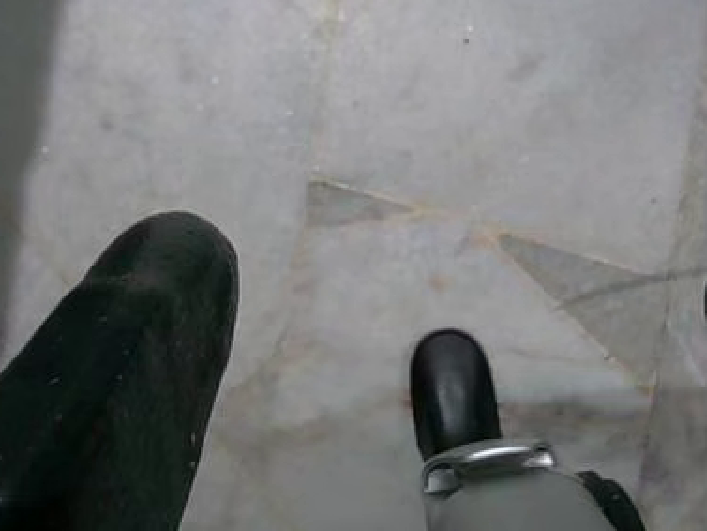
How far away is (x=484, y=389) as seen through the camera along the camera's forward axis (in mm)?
635

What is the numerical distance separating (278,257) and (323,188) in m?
0.071

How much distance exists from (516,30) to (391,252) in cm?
21.8

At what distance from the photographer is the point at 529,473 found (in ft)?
1.155

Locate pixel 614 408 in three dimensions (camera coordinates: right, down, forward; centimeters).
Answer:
(22.5, 12.3, 65.1)

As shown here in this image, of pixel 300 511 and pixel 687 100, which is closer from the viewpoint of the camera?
pixel 687 100

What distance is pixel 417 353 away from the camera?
2.152 ft

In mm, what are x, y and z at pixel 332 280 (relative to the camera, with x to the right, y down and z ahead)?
(-17, 12, 661)

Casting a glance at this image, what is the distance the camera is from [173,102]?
25.96 inches

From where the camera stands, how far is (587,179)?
0.636 meters

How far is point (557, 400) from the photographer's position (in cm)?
65.4

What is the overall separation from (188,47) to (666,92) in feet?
1.348

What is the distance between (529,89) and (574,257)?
15.0 cm

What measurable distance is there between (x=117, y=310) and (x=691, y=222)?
63.6 centimetres

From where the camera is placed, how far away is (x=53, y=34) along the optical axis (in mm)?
664

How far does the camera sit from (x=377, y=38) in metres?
0.640

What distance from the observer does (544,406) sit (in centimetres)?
65.6

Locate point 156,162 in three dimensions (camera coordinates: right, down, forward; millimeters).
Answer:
(-167, -89, 666)

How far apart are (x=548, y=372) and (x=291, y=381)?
22.0 centimetres
